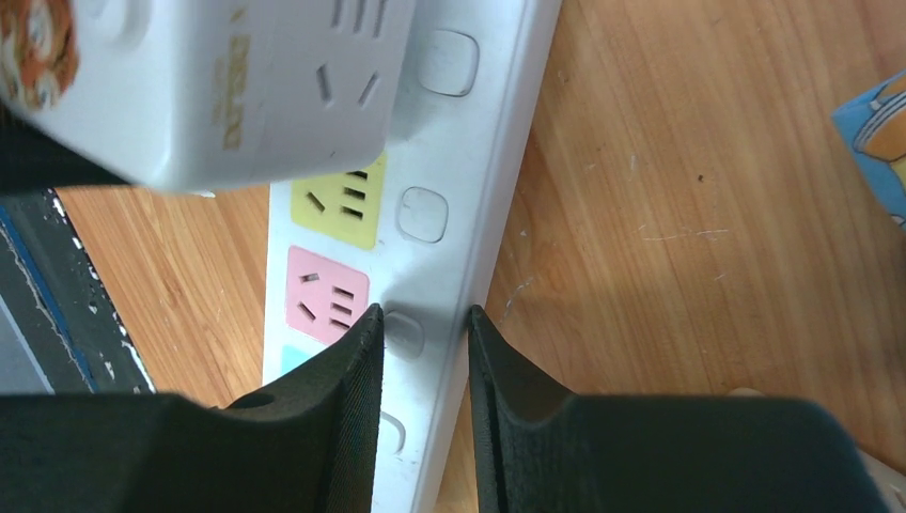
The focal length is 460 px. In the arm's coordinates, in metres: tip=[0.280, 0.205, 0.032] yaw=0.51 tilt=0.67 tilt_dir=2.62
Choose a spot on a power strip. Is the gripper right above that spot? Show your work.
Power strip: at (385, 237)
Spot straight below the gripper: (430, 314)
Offset right in the picture ≈ -0.013 m
Offset up in the picture ≈ 0.026 m
Picture right, in the arm's axes = (cos(yaw), sin(yaw)) = (cos(0.51), sin(0.51)) = (0.873, 0.488)
Picture up, in the arm's axes = (-sin(yaw), cos(yaw)) = (-0.488, 0.873)
Move = offset right * picture right + offset up * picture up = -0.013 * (0.873, 0.488) + 0.026 * (-0.488, 0.873) = (-0.024, 0.016) m
Goal = tip + move = (0.280, 0.205) + (-0.024, 0.016) = (0.256, 0.221) m
Distance to move = sqrt((-0.024)^2 + 0.016^2) = 0.029 m
Lined up (within 0.02 m)? 0.029 >= 0.02, so no
